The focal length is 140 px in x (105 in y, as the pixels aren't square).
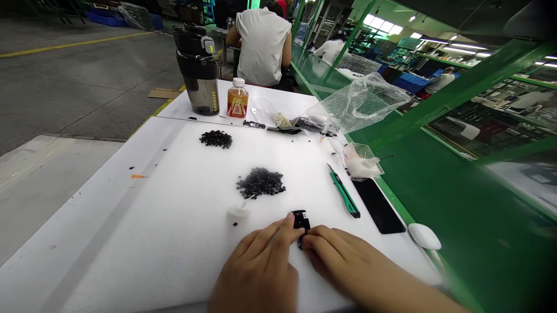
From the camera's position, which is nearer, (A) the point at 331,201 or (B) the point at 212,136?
(A) the point at 331,201

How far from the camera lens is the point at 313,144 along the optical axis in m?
0.40

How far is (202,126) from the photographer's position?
34.4 cm

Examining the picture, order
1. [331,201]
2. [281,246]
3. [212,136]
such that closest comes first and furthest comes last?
[281,246]
[331,201]
[212,136]

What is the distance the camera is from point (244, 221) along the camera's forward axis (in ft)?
0.70

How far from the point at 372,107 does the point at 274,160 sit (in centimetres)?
34.6

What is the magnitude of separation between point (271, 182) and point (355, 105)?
0.922ft

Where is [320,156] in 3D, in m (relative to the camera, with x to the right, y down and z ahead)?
(0.128, 0.001, 0.367)

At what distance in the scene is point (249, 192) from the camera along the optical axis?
248mm

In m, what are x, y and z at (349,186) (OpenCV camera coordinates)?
(0.176, 0.094, 0.312)

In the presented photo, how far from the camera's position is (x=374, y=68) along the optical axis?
1.65 metres

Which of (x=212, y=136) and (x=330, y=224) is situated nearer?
(x=330, y=224)

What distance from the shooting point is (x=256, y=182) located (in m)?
0.26

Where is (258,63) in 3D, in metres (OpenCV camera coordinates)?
(-0.126, -0.987, 1.093)

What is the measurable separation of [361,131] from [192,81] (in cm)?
67.0

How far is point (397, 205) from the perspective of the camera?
340 millimetres

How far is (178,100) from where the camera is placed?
1.482 ft

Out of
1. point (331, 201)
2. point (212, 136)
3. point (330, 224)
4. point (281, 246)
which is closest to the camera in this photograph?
point (281, 246)

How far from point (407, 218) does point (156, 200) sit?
1.716 ft

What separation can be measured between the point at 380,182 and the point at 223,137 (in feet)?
1.52

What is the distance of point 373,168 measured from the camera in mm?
347

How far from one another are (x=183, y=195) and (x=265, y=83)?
140.9 cm
